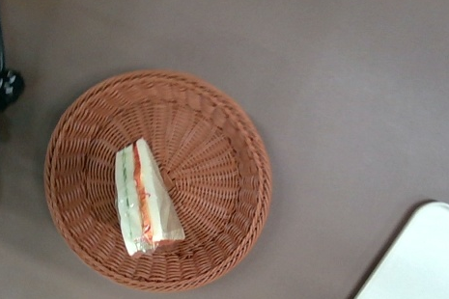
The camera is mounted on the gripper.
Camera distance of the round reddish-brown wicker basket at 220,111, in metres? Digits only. 0.461
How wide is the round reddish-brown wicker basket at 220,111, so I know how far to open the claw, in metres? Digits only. 0.291
